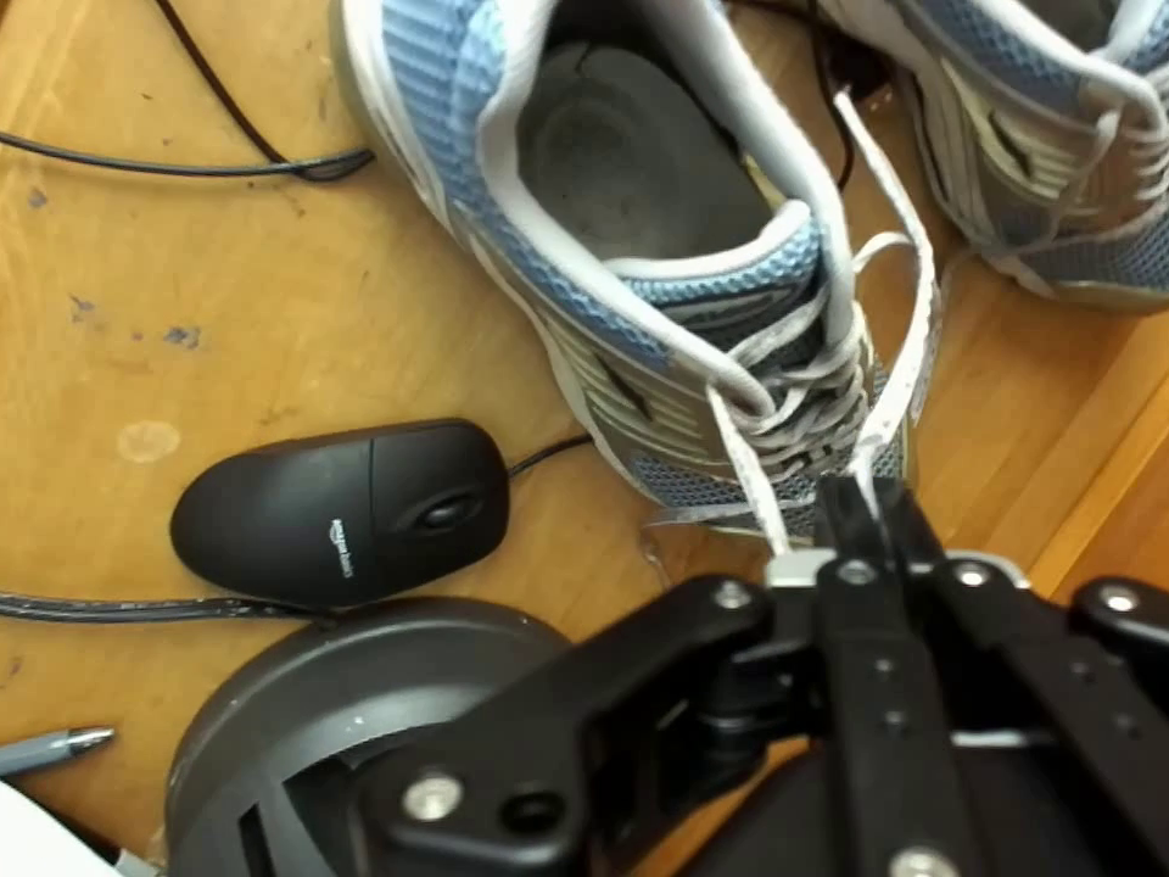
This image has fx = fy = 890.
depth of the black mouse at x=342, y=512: 28.4 cm.
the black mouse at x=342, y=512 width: 5.9 cm.
